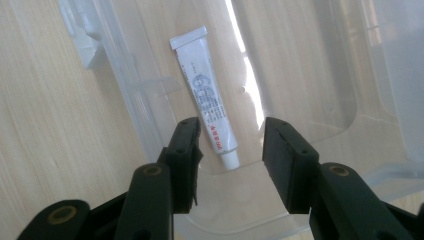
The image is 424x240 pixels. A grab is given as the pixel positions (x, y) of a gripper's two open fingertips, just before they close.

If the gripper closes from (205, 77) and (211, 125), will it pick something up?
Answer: No

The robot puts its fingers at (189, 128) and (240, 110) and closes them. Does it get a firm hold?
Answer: Yes

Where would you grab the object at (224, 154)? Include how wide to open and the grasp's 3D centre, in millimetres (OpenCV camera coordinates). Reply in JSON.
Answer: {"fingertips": [[185, 108], [231, 95]], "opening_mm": 45, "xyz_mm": [-3, -17, 203]}

